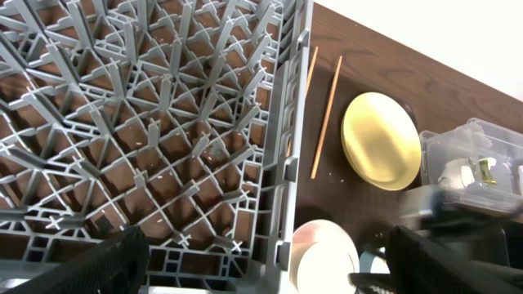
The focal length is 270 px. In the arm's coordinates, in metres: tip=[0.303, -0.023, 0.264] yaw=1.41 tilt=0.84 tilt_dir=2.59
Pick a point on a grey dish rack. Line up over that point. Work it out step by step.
Grey dish rack: pixel (153, 86)
Where the gripper would land: (178, 232)
Offset right in the picture ≈ -0.052 m
Offset up in the picture ≈ 0.185 m
Picture right, in the arm's axes = (cos(yaw), sin(yaw)) = (cos(1.41), sin(1.41)) = (0.160, 0.987)
Picture up, in the arm's axes = (-sin(yaw), cos(yaw)) = (-0.987, 0.160)
Move = offset right · picture right + offset up · picture up = -0.052 · (0.160, 0.987) + 0.185 · (-0.987, 0.160) = (-0.191, -0.022) m
New position = tip + move = (0.303, -0.023) + (-0.191, -0.022) = (0.112, -0.045) m
Length of the move = √((-0.191)² + (-0.022)²) = 0.192 m
Lined up already (within 0.02 m)? 0.192 ≥ 0.02, so no
